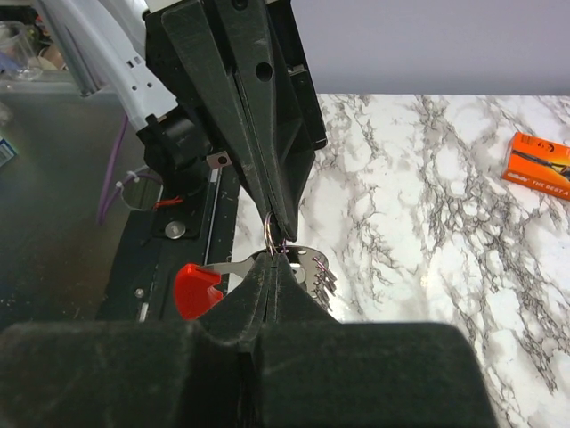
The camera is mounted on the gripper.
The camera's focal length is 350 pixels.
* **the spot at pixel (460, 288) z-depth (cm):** 45.9
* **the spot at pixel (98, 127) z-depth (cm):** 65.1
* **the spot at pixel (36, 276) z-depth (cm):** 47.0
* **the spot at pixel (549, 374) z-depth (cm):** 39.7
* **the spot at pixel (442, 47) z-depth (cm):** 67.1
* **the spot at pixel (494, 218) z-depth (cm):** 52.6
